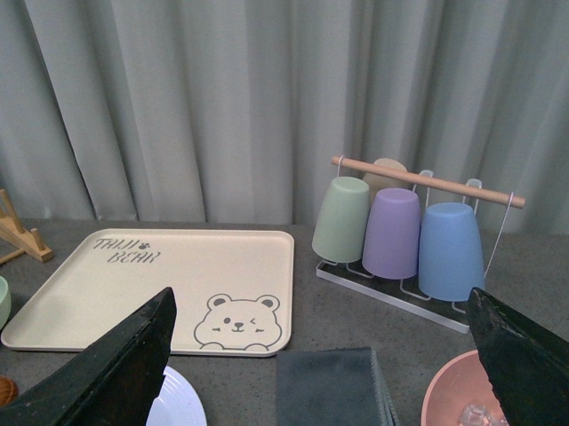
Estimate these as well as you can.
range to the spot at pixel <326, 83> (m): 0.582
range to the spot at pixel <335, 294> (m): 0.530
range to the spot at pixel <99, 322> (m): 0.487
range to the spot at pixel <396, 405> (m): 0.377
range to the spot at pixel <415, 306> (m): 0.492
range to the spot at pixel <379, 237> (m): 0.460
true distance the spot at pixel <326, 83> to the spot at pixel <335, 294> (m): 0.340
the spot at pixel <529, 409> z distance from camera (m): 0.078
